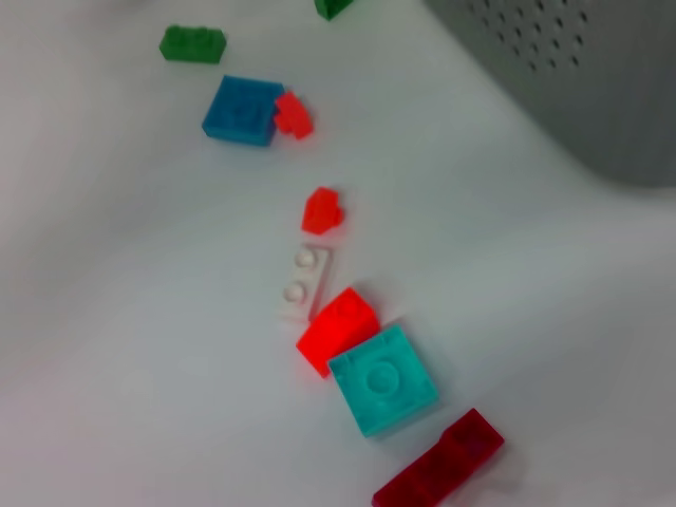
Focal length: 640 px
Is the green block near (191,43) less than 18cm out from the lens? No.
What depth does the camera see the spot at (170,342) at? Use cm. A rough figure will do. 27cm.
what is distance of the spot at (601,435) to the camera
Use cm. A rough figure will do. 23cm.
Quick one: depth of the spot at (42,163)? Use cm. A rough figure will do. 33cm.
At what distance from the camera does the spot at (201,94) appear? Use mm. 333mm.
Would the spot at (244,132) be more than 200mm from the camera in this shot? Yes.
